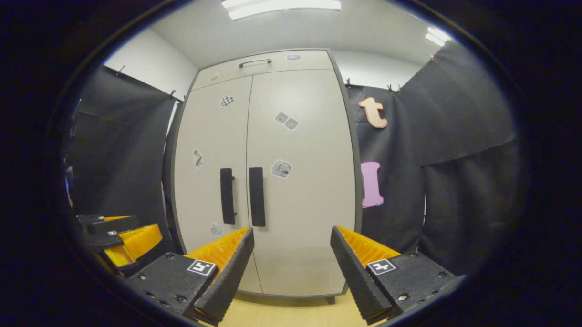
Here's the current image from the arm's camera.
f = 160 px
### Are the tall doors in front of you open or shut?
They are shut.

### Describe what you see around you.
A tall, pale cabinet with two doors, dark handles and a few stickers stands in front of me, with black curtains on both sides. A peach letter and a pink letter are on the curtain to the right, and there are lights on the ceiling. My black and orange gripper fingers reach in from the bottom of the view.

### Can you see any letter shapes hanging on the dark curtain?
Yes, there are letter shapes on the dark curtain to the right.

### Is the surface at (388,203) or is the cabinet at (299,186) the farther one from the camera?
The surface at (388,203)

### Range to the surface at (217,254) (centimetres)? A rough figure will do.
8 centimetres

